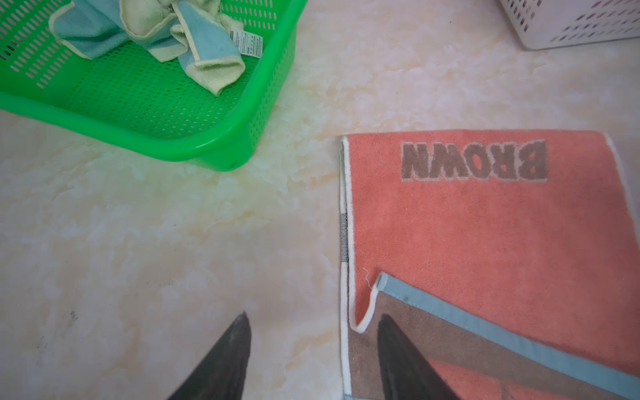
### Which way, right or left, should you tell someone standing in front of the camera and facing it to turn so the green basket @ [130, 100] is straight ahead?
Right.

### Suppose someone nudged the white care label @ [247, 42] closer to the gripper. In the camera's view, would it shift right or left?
Right.

